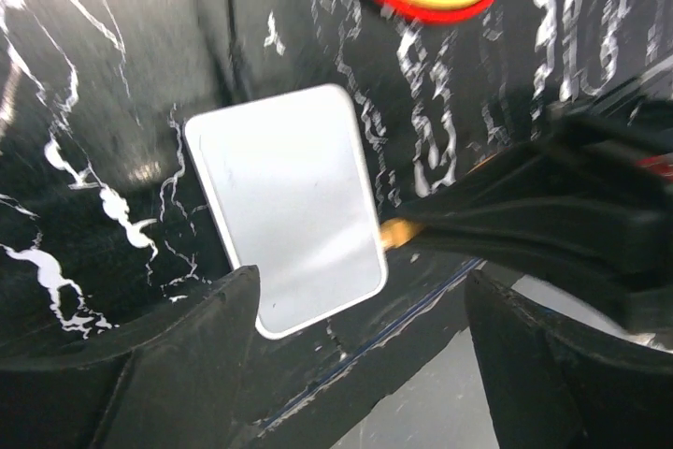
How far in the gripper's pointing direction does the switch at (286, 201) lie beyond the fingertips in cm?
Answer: about 4.5 cm
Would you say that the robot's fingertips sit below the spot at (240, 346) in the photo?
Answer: no
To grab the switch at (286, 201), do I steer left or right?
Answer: left
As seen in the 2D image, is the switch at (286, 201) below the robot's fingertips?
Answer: no
